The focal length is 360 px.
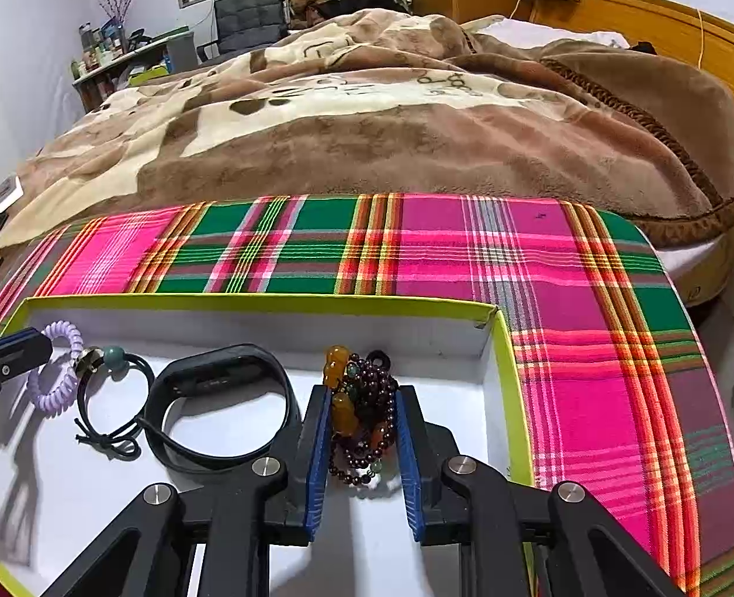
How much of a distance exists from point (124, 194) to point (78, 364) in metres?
0.402

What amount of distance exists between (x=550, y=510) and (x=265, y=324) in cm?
12.1

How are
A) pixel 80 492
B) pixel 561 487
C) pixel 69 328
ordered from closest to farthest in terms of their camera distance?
pixel 561 487, pixel 80 492, pixel 69 328

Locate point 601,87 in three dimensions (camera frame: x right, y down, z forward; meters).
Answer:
(0.460, -0.415, 0.501)

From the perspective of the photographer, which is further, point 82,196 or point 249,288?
point 82,196

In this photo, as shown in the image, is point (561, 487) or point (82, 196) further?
point (82, 196)

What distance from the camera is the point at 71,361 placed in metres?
0.147

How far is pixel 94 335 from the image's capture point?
0.162 m

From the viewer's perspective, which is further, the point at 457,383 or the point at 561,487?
the point at 457,383

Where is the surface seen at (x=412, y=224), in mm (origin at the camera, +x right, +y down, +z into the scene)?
(28, -45, 216)

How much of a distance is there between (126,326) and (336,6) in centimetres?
226.3

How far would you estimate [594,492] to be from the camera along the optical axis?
103 mm

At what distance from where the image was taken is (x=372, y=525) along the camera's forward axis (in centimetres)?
10.5

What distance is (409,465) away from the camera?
7.9 centimetres

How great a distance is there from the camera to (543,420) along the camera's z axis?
127 mm

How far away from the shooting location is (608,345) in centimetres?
14.6

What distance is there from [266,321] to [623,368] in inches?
6.48

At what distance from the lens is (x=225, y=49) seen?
1.712 m

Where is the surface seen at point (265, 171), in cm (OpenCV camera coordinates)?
(-12.3, -15.6, 40.9)

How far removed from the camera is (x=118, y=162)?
19.90 inches

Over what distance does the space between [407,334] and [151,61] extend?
245.3 cm

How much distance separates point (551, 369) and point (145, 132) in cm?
78.2

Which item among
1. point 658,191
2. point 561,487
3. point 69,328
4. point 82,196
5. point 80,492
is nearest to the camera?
point 561,487
